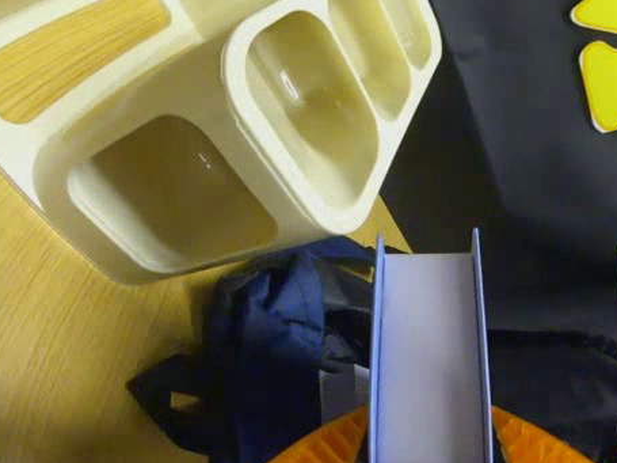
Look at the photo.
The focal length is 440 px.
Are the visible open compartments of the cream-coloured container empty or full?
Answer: The visible open compartments are empty.
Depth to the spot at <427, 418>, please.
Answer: 11.0 cm
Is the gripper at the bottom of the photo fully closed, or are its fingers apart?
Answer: The gripper is not fully closed, as its fingers are apart.
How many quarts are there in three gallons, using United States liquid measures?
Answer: Twelve quarts
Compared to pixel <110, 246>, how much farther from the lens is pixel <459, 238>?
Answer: 48.3 cm
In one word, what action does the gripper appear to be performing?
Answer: Holding
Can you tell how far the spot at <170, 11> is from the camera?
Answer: 29.2 cm
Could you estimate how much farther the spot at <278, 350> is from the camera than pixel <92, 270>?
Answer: 7.2 cm
